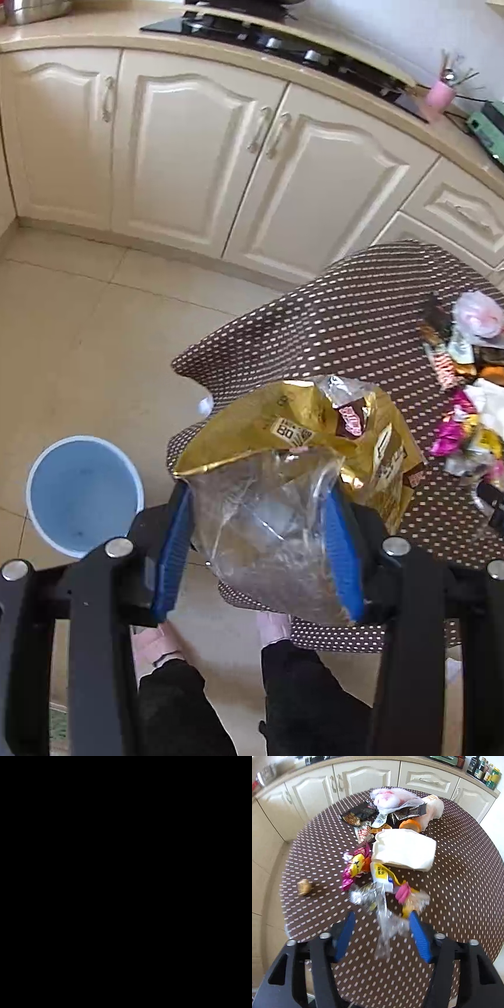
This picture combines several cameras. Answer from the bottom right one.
Tell me if the thin plastic bag at pixel (x=390, y=799) is nearer to the camera than 0.09 m. Yes or no?

no

Need depth of the black packet at pixel (x=360, y=813) from the camera. Report lengths in m. A rough figure will do. Digits only.

0.23

camera distance: the pink wrapper at pixel (x=352, y=870) less than the surface at (x=394, y=822)? Yes or no?

yes

